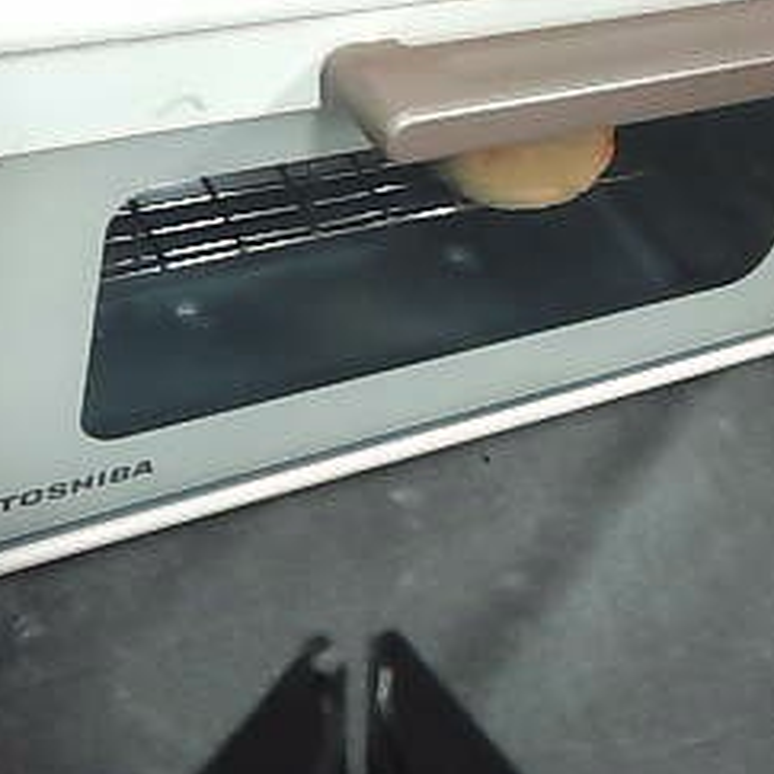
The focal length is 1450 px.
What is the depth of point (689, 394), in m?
0.51
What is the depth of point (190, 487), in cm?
39.9
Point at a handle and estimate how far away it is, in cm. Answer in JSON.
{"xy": [446, 97], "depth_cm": 28.2}
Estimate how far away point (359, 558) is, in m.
0.44
